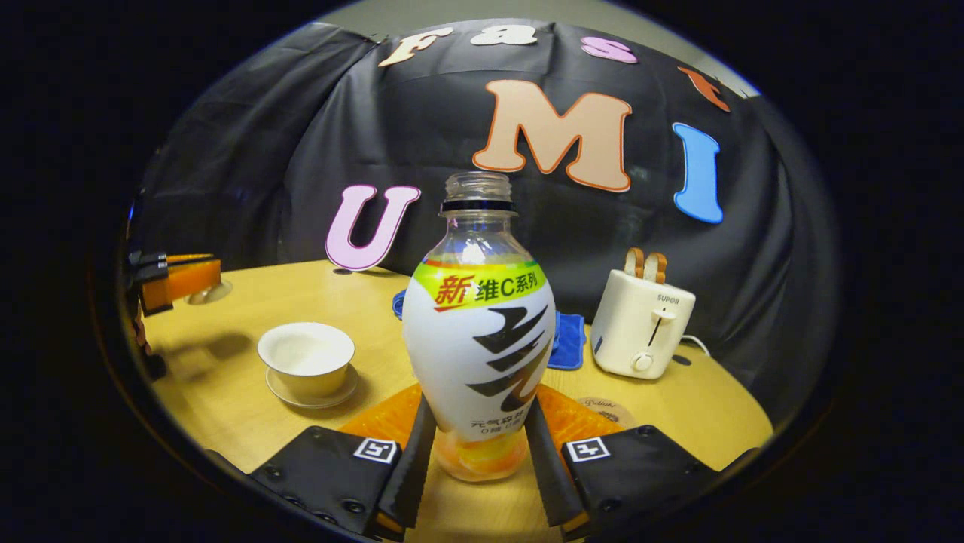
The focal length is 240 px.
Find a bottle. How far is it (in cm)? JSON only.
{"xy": [480, 304], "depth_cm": 7.6}
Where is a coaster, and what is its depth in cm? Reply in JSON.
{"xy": [303, 402], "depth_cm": 14.3}
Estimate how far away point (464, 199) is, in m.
0.09
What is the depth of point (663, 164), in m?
0.42
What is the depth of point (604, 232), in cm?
53.7
